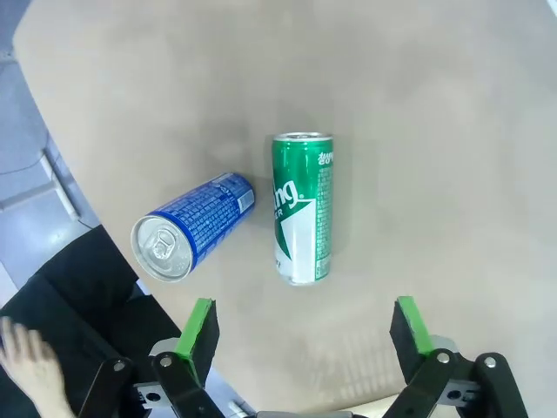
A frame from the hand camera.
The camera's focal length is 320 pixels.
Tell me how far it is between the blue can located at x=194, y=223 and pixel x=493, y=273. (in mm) 296 millimeters
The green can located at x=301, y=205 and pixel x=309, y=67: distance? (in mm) 124 millimeters
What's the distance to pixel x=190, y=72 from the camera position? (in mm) 290 millimeters
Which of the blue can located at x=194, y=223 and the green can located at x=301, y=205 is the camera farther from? The green can
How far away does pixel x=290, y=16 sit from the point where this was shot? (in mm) 249 millimeters
